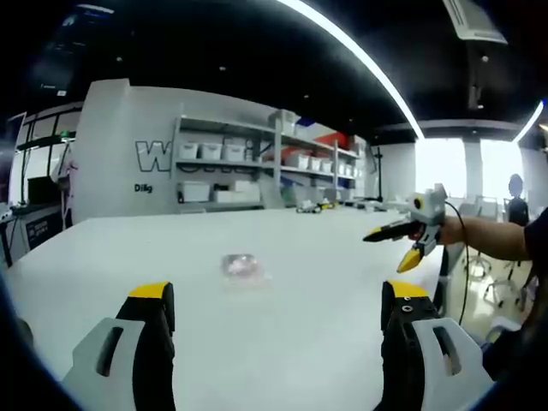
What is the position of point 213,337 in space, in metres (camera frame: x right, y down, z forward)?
(-0.077, 0.155, 0.166)

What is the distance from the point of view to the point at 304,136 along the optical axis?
10.985 feet

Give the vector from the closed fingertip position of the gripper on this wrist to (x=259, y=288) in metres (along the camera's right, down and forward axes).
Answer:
(-0.029, 0.093, 0.172)

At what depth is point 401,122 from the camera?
3828mm

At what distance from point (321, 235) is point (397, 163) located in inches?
216.80

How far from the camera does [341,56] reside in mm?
1970

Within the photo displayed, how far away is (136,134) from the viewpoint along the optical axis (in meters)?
2.19

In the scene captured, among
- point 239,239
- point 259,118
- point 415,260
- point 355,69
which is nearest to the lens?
point 415,260

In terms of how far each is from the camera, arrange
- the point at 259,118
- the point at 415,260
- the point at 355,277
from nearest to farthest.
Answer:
the point at 415,260 < the point at 355,277 < the point at 259,118

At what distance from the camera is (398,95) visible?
2.20 metres

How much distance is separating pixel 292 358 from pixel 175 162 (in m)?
2.67

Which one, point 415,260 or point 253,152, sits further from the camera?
point 253,152

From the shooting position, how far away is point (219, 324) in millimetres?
193

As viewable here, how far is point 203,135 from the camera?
9.651 feet

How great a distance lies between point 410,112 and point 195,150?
13.818 ft

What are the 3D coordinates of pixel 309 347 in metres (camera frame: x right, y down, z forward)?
(0.036, 0.160, 0.160)

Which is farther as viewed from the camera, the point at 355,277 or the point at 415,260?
the point at 355,277

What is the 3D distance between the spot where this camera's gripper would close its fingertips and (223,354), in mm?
124

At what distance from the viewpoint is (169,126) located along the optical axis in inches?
100.89

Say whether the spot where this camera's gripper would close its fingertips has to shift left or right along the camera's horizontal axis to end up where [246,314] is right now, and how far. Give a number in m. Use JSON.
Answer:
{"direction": "left", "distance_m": 0.042}

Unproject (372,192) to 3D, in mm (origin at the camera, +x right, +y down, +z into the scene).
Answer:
(2653, -431, 4634)

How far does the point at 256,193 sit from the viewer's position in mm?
3184

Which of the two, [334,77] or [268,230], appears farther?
[334,77]

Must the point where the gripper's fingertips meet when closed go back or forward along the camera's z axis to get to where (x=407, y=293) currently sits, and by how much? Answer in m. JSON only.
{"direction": "back", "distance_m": 0.051}

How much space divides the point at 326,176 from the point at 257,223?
3.65m

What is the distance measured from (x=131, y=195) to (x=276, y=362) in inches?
128.30

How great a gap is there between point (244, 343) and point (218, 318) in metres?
0.06
